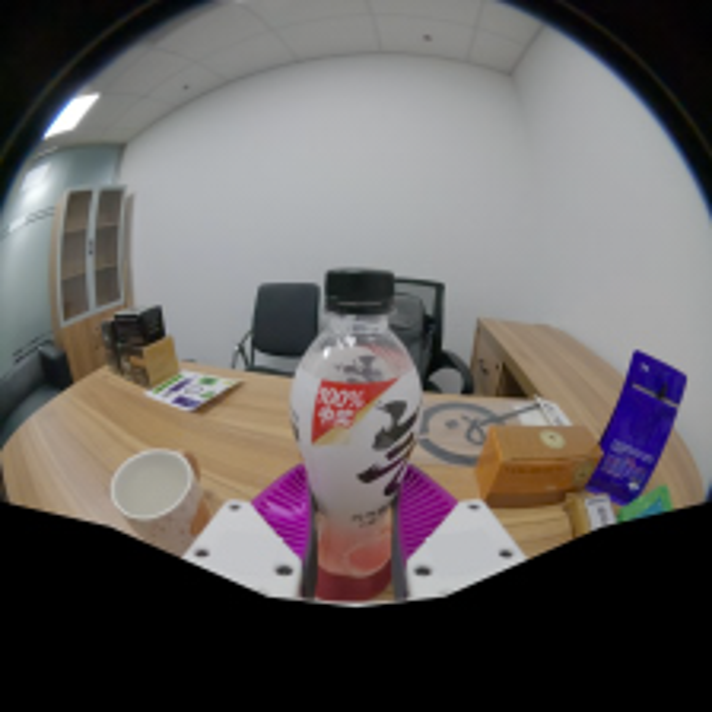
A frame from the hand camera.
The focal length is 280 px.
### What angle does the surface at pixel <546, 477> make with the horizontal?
87°

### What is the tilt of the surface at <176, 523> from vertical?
0°

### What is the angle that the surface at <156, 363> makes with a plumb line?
3°

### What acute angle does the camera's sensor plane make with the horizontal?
69°

